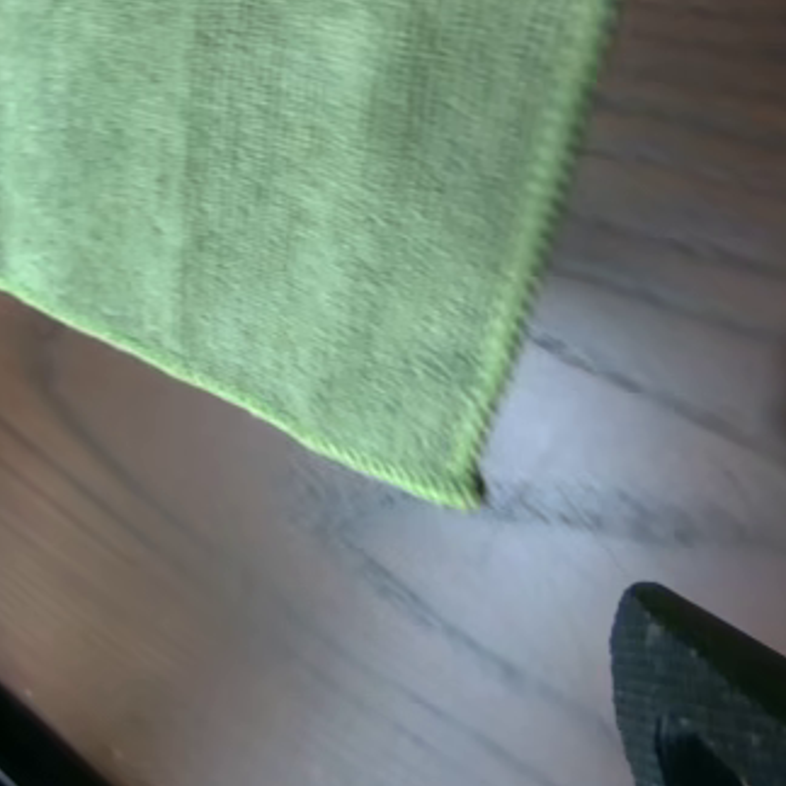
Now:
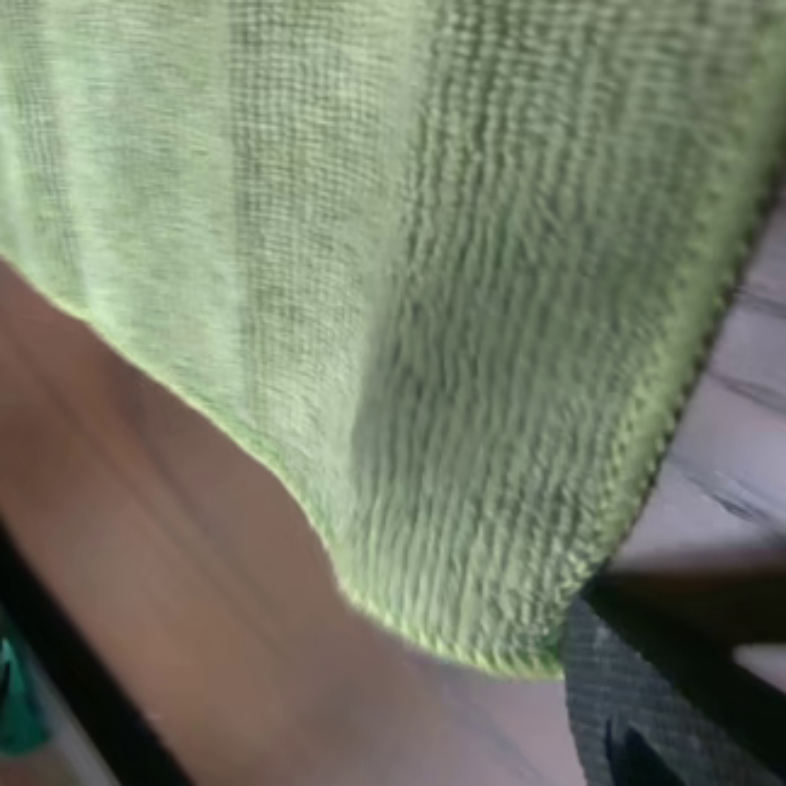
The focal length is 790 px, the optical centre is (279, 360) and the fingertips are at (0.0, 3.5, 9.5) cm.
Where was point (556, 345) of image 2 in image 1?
[455, 238]
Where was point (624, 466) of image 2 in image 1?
[498, 327]
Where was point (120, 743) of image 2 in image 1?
out of view
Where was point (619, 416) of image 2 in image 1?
[494, 289]
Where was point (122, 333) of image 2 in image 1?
[49, 293]
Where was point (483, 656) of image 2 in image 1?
[408, 478]
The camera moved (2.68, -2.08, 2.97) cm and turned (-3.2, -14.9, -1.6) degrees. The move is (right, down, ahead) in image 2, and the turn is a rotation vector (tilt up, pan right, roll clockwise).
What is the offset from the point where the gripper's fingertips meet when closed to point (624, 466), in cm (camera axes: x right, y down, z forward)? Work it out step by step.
Match in image 1: (498, 327)
Lens distortion: small
Corrected for the turn = (498, 327) rotated by (3.2, 14.9, 1.6) degrees = (746, 286)
Shift in y = 286 - 466 = -180 px
Pixels from centre = 286 - 360 = -74 px
Depth = (focal length × move down - pixels from centre × move ahead) / shift = (790 × (-2.08) - (-74) × 2.97) / (-180) = (-1643.2 - (-219.78)) / (-180) = -1423.42 / (-180) = 7.9 cm
Right of the camera = (x - centre x) × depth / focal length = (624 - 279) × 7.9 / 790 = 3.5 cm
Down from the camera = (y - centre y) × depth / focal length = (466 - 360) × 7.9 / 790 = 1.1 cm
Offset = (right, down, depth) - fingertips = (3.5, 1.1, 7.9) - (0.0, 3.5, 9.5) = (3.5, -2.4, -1.6) cm
Between the fingers? no
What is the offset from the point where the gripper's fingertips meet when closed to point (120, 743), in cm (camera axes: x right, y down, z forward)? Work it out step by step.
Match in image 1: out of view, so can't triangulate
Depth by eye ≈ 28.9 cm
Right of the camera = (x - centre x) × depth / focal length = (120 - 279) × 28.9 / 790 = -5.8 cm
Down from the camera = (y - centre y) × depth / focal length = (743 - 360) × 28.9 / 790 = 14.0 cm
Offset = (right, down, depth) - fingertips = (-5.8, 14.0, 28.9) - (0.0, 3.5, 9.5) = (-5.8, 10.5, 19.4) cm
Between the fingers? no
